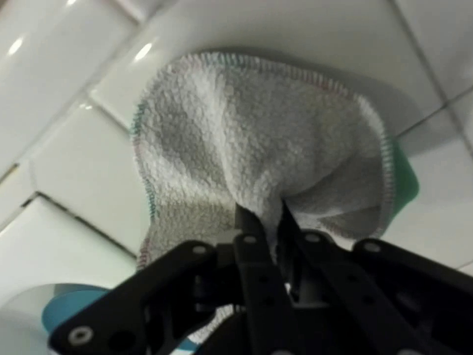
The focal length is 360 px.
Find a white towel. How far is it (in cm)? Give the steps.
Location: (255, 133)
Endpoints: (137, 164), (388, 130)
Size in the image = √((388 - 137)² + (164 - 130)²) = 253 px
Physical size ≈ 10.4 cm
Distance = focal length × physical size / size in the image = 360 × 10.4 / 253 = 14.8 cm
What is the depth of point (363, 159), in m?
0.153
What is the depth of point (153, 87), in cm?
14.4
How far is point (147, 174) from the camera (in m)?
0.157
